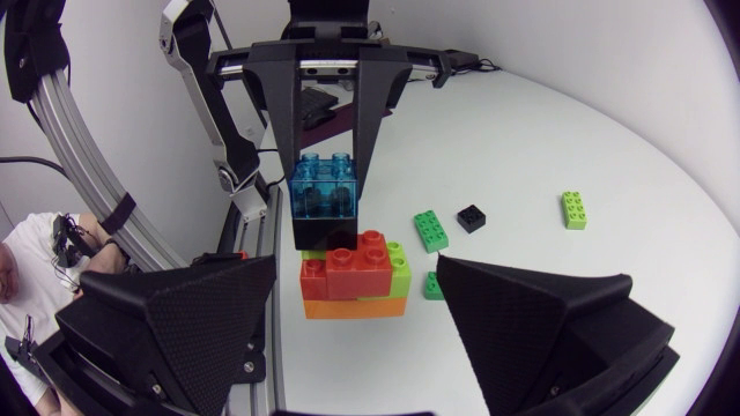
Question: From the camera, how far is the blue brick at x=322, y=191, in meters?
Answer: 0.119 m.

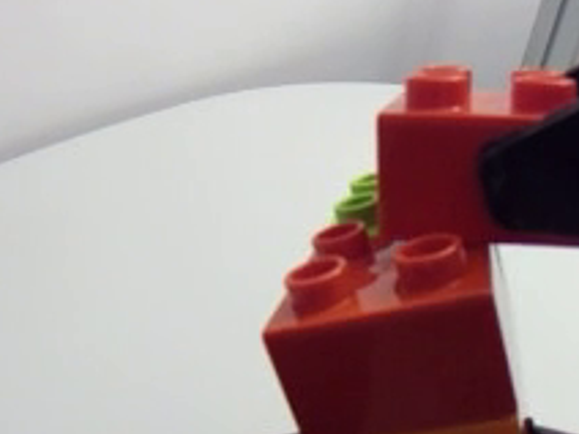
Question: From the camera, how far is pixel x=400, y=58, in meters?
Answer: 0.953 m.

